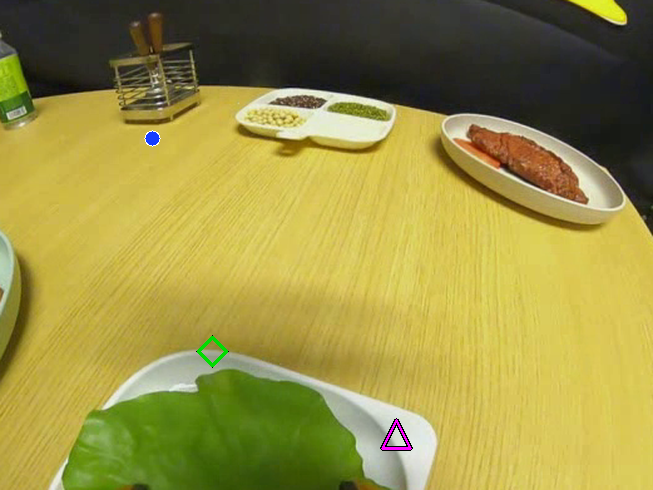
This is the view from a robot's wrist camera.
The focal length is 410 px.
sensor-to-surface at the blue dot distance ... 427 millimeters
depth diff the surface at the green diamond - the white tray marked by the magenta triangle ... 34 millimeters
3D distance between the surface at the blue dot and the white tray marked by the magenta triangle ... 423 millimeters
